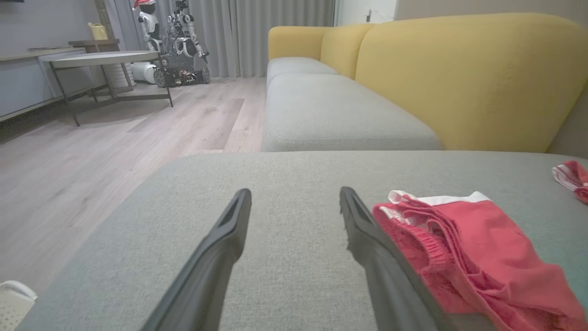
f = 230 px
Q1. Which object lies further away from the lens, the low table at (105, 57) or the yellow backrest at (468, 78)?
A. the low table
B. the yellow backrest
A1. A

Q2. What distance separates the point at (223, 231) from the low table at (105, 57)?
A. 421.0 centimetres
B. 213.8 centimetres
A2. B

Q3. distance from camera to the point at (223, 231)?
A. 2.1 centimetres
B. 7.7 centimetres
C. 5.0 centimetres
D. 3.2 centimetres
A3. B

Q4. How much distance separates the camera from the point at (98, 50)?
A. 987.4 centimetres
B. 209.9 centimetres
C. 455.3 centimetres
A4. B

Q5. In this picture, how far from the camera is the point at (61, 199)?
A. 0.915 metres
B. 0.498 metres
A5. A

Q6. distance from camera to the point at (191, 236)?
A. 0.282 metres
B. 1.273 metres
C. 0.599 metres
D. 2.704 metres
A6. A

